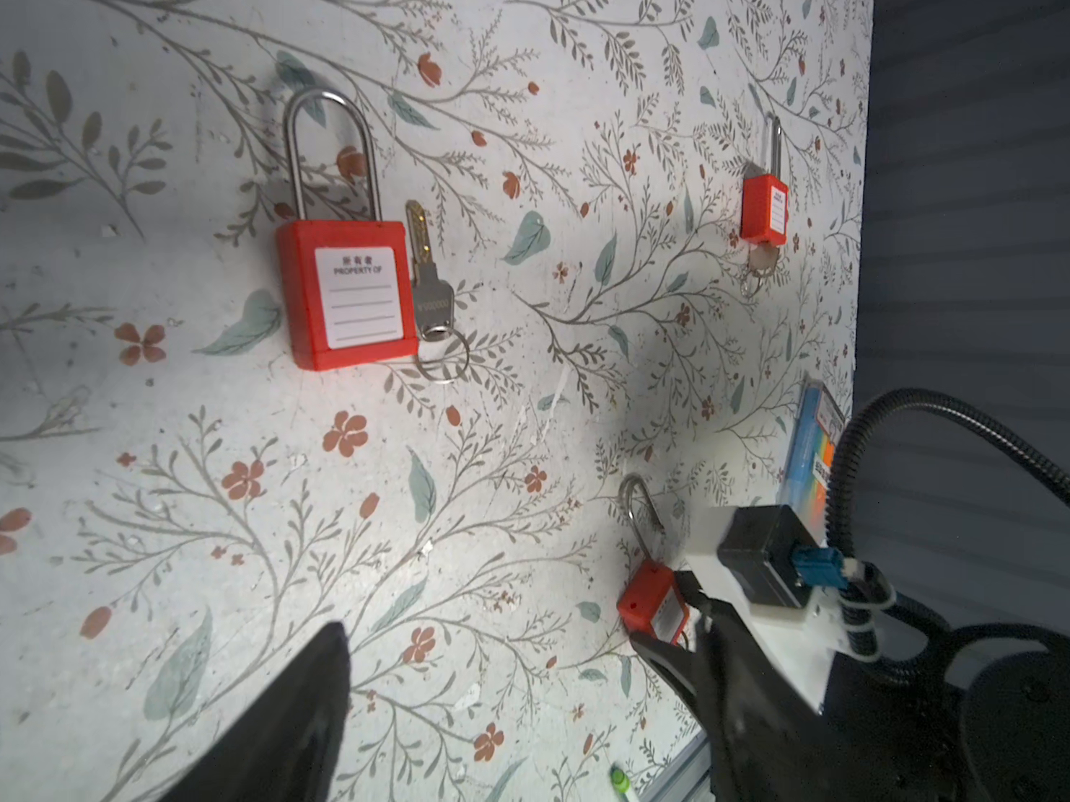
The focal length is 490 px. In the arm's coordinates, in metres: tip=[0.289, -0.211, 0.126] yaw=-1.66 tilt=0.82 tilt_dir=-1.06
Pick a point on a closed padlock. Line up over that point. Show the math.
Closed padlock: pixel (349, 296)
Going straight down, the gripper lands at: (312, 510)
Error right in the image ≈ 0.005 m
Error up in the image ≈ 0.071 m
Image right, in the arm's axes = (cos(yaw), sin(yaw)) = (cos(-1.66), sin(-1.66)) = (-0.089, -0.996)
Image up, in the arm's axes = (-sin(yaw), cos(yaw)) = (0.996, -0.089)
Move = error right · image right + error up · image up = 0.005 · (-0.089, -0.996) + 0.071 · (0.996, -0.089) = (0.070, -0.011) m
Target = tip + move = (0.289, -0.211) + (0.070, -0.011) = (0.359, -0.222) m
Distance to move = √(0.070² + (-0.011)²) = 0.071 m
Already lined up (within 0.02 m)? 0.071 ≥ 0.02, so no
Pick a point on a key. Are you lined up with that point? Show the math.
Key: pixel (427, 274)
Going straight down, the gripper lands at: (312, 510)
Error right in the image ≈ 0.045 m
Error up in the image ≈ 0.083 m
Image right, in the arm's axes = (cos(yaw), sin(yaw)) = (cos(-1.66), sin(-1.66)) = (-0.089, -0.996)
Image up, in the arm's axes = (-sin(yaw), cos(yaw)) = (0.996, -0.089)
Move = error right · image right + error up · image up = 0.045 · (-0.089, -0.996) + 0.083 · (0.996, -0.089) = (0.079, -0.052) m
Target = tip + move = (0.289, -0.211) + (0.079, -0.052) = (0.368, -0.263) m
Distance to move = √(0.079² + (-0.052)²) = 0.095 m
Lined up (within 0.02 m)? 0.095 ≥ 0.02, so no
